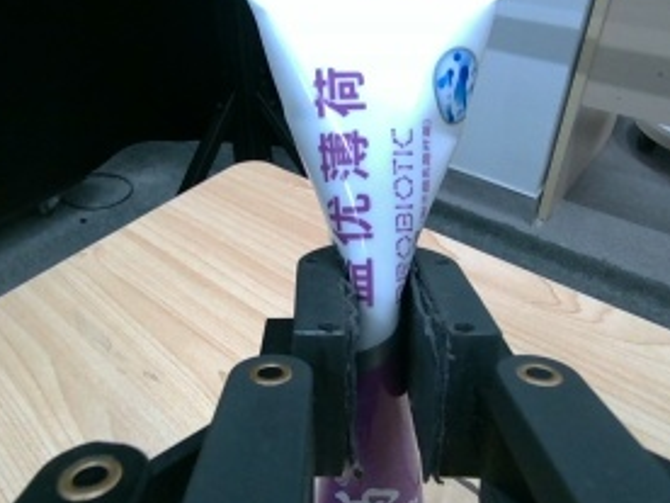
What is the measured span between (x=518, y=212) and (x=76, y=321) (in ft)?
4.176

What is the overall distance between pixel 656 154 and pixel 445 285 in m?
1.862

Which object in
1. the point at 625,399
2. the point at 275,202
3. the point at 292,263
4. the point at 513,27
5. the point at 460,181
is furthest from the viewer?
the point at 460,181

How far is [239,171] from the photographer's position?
458 mm

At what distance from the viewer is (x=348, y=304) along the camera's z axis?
0.280 ft

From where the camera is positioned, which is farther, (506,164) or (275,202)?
(506,164)

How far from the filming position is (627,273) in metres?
1.239

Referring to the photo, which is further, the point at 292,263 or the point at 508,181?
the point at 508,181

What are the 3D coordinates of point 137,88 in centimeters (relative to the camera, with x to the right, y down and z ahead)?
(-57.5, -47.2, 152.3)

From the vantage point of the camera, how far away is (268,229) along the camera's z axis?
1.287ft

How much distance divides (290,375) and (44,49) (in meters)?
1.475

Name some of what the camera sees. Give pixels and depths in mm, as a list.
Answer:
- white-and-purple tube [372, 122]: 83 mm

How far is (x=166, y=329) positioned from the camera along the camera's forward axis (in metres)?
0.316

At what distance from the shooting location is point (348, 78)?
3.18 inches

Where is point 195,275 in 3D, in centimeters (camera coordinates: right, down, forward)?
(-9.4, 1.6, 35.2)

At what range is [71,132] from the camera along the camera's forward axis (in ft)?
4.675

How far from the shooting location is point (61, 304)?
1.092 feet

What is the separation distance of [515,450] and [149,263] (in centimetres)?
33.7
